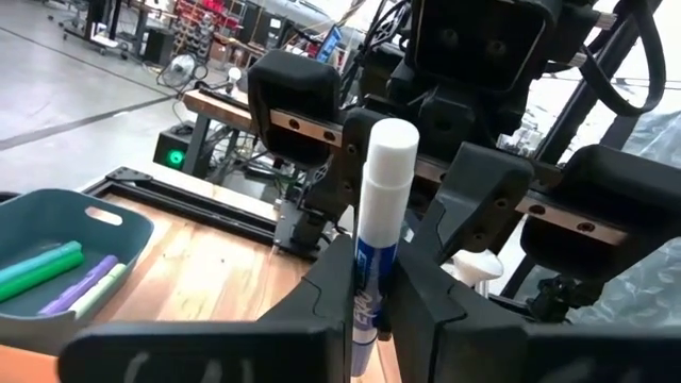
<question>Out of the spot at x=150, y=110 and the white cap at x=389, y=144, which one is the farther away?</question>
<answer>The spot at x=150, y=110</answer>
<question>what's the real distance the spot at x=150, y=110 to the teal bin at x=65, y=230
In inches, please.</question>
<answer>150.0 in</answer>
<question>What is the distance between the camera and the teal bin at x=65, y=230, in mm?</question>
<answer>449 mm</answer>
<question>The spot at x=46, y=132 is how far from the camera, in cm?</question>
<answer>243.5 cm</answer>
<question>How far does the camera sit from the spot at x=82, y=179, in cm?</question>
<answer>210.8 cm</answer>
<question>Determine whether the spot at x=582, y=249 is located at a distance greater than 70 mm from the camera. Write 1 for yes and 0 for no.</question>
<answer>1</answer>
